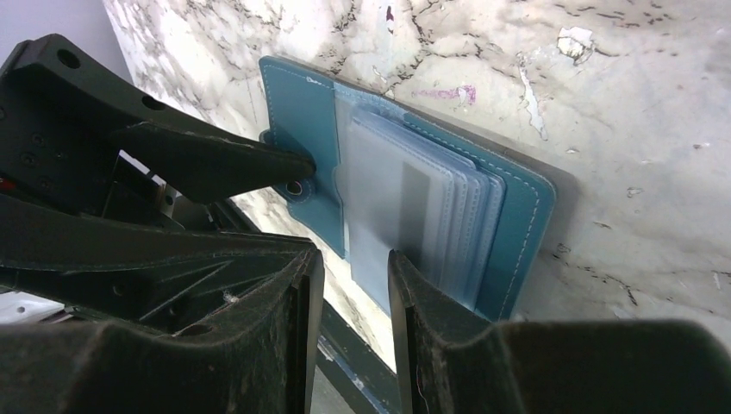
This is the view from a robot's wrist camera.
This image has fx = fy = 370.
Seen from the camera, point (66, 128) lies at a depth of 0.154 m.
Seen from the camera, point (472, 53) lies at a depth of 0.106 m.
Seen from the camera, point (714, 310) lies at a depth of 0.086 m.
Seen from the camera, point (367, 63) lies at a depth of 0.141 m.
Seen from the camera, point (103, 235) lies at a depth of 0.130 m.
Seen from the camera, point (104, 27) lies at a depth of 0.511 m.
